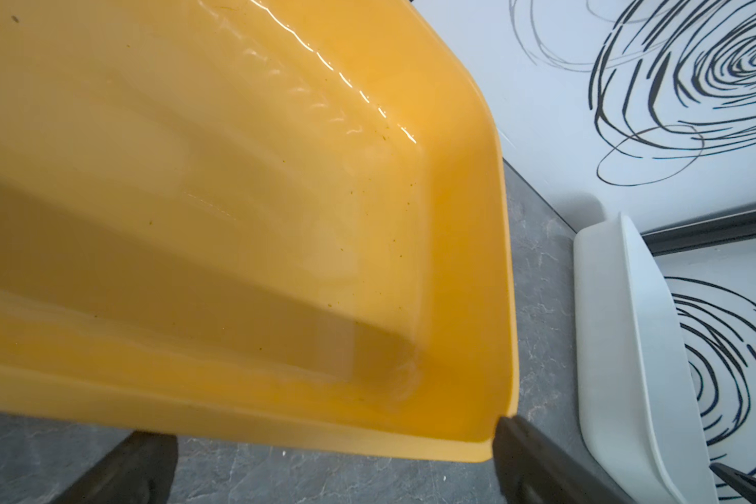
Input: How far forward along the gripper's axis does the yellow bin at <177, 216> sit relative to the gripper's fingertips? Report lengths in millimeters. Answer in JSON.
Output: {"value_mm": 89}
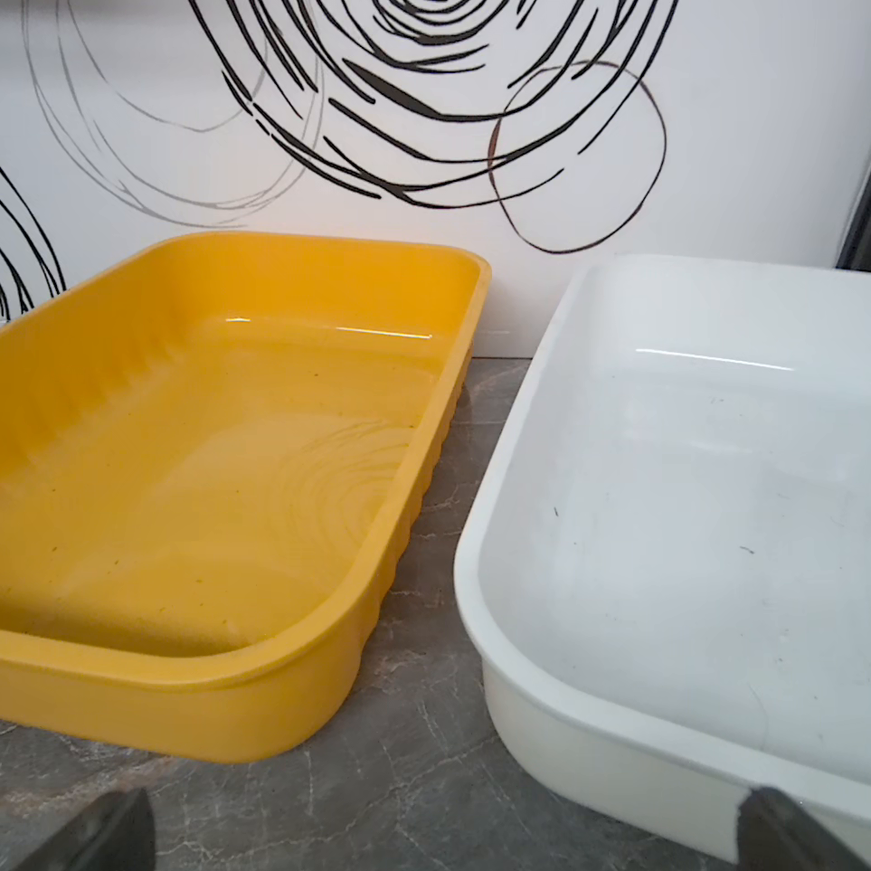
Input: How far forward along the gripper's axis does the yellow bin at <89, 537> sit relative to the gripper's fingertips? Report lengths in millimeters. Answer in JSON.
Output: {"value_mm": 195}
